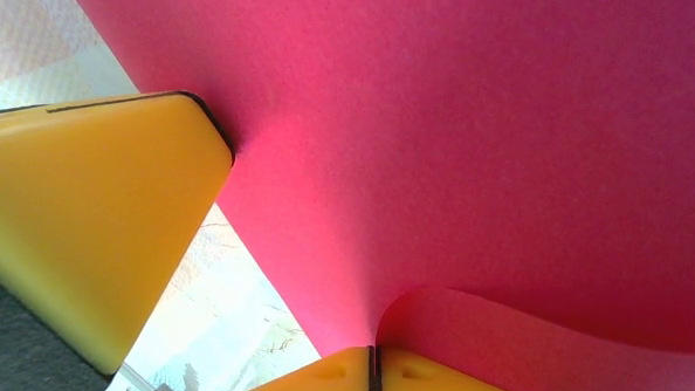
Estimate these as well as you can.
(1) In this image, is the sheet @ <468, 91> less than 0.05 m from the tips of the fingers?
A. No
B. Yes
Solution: A.
